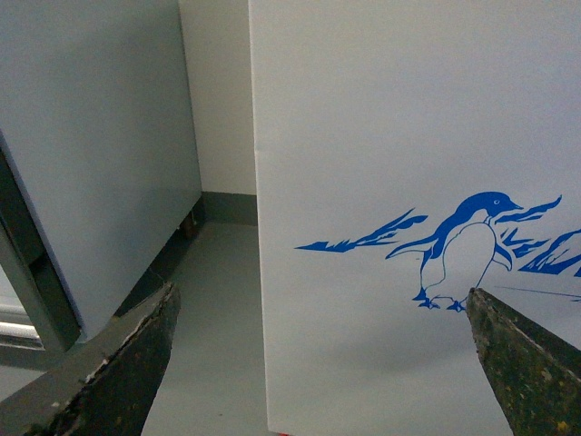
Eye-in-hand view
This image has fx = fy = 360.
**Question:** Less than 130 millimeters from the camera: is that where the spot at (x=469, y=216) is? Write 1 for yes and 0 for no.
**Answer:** 0

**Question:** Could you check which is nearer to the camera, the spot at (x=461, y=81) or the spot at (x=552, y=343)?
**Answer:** the spot at (x=552, y=343)

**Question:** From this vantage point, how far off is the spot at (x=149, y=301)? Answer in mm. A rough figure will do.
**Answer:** about 86 millimeters

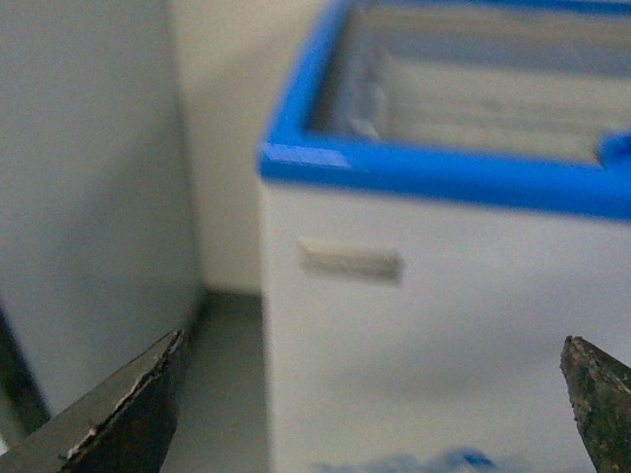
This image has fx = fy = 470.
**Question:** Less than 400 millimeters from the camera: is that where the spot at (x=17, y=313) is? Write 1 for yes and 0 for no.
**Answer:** 0

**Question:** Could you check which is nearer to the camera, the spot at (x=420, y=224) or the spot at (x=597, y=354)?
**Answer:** the spot at (x=597, y=354)

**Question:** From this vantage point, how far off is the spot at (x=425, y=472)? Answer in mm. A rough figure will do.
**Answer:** about 468 millimeters

